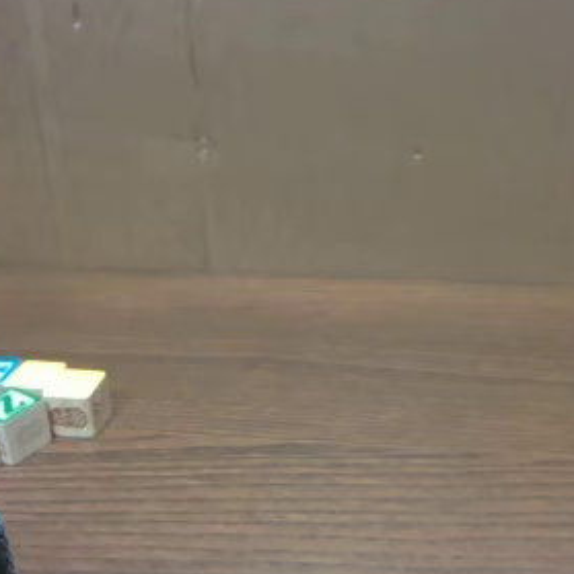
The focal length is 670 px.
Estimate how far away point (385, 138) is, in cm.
57.9
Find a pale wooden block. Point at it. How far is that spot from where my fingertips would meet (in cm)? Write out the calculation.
Where the fingertips would meet: pixel (327, 548), depth: about 9.5 cm
Pale wooden block: pixel (77, 396), depth: about 40.4 cm
Forward = object depth - fingertip depth = 40.4 - 9.5 = 30.9 cm
Right of the fingertips: about -15.3 cm
Down from the fingertips: about 2.1 cm
Straight-line distance = sqrt(forward^2 + right^2 + down^2) = sqrt(30.9^2 + (-15.3)^2 + 2.1^2) = 34.5 cm
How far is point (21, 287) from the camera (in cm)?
62.0
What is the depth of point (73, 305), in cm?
58.8
